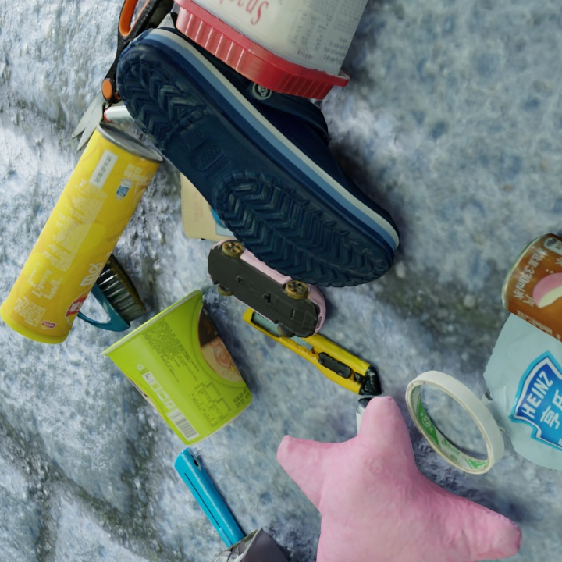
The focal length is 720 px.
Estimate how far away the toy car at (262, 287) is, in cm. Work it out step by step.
Edge pixels: (208, 255), (322, 323)
Physical size parallel to the image plane ≈ 11.7 cm
Size in pixels = √((322 − 208)² + (323 − 255)²) = 133 px
Distance = focal length × physical size / size in pixels = 720 × 11.7 / 133 = 63.3 cm
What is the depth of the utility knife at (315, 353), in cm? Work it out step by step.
Edge pixels: (246, 310), (382, 391)
Physical size parallel to the image plane ≈ 14.1 cm
Size in pixels = √((382 − 246)² + (391 − 310)²) = 158 px
Distance = focal length × physical size / size in pixels = 720 × 14.1 / 158 = 64.3 cm
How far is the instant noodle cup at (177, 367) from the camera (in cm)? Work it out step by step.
Edge pixels: (150, 318), (223, 426)
Physical size parallel to the image plane ≈ 12.7 cm
Size in pixels = √((223 − 150)² + (426 − 318)²) = 130 px
Distance = focal length × physical size / size in pixels = 720 × 12.7 / 130 = 70.3 cm
